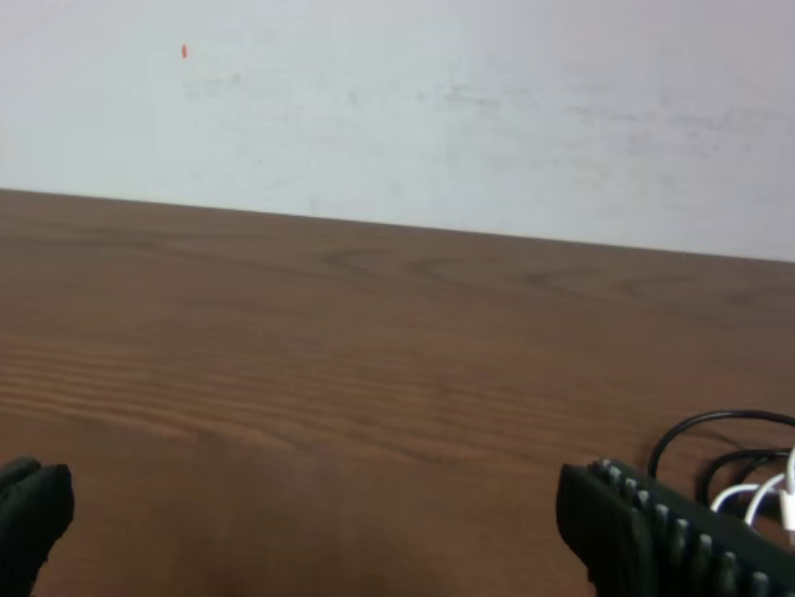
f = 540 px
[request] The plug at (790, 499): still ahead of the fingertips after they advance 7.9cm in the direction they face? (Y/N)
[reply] Y
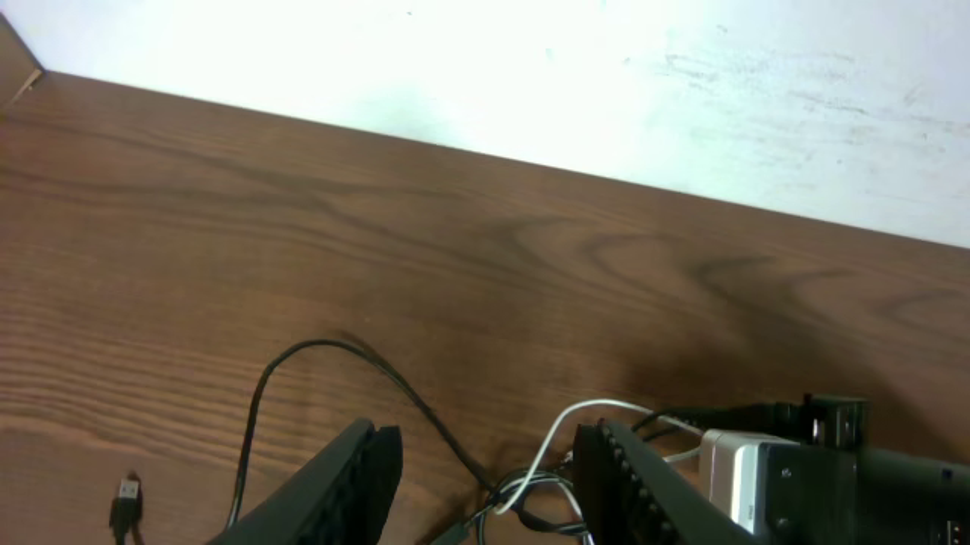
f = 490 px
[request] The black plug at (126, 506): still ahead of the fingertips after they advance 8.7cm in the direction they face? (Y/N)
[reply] Y
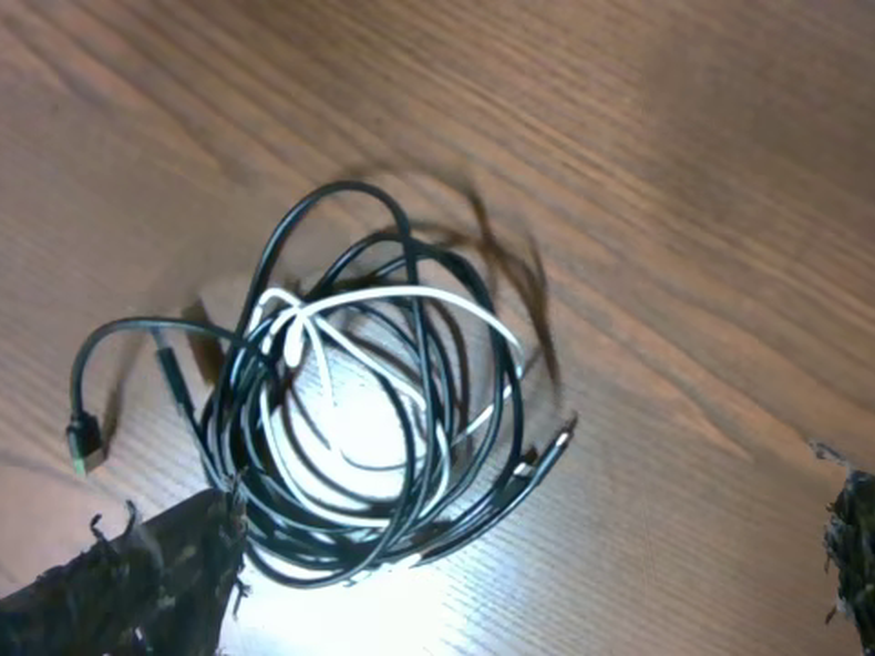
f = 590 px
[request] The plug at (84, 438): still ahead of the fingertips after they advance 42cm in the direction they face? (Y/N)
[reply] N
